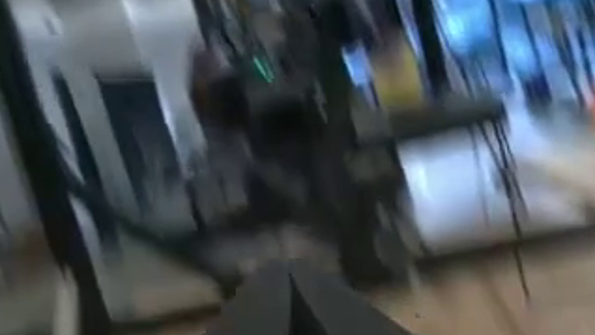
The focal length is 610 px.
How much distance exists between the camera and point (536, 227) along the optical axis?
0.78 metres

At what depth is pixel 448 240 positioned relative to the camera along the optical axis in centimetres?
80.6

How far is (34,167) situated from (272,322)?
0.73 m

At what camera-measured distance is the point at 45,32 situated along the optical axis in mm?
3667

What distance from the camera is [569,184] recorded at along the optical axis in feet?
1.58

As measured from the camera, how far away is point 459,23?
12.641ft

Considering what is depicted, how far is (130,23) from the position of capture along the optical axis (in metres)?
3.67

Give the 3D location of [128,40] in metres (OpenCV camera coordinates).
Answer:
(-1.045, -0.781, 3.673)

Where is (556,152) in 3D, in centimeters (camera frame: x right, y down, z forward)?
(24.2, -1.4, 60.0)

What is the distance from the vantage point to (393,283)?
743 mm

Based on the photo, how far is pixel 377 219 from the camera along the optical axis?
0.75 meters

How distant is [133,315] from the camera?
2.614ft

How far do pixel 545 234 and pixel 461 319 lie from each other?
20.0 cm

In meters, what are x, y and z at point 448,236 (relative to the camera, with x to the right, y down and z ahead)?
(0.193, 0.091, 0.815)
